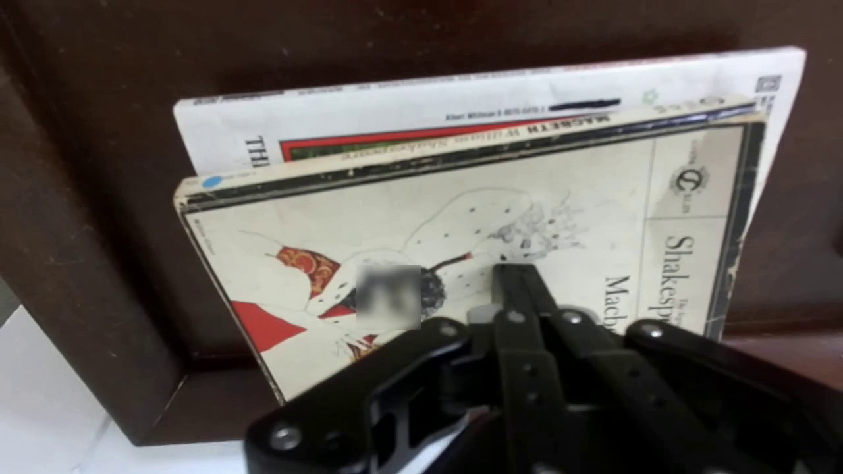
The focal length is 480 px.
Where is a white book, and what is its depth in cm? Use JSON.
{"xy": [394, 105], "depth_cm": 15.0}
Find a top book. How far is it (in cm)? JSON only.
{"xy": [593, 171], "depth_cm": 14.6}
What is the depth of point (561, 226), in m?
0.16
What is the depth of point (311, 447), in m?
0.08
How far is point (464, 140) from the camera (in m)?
0.15
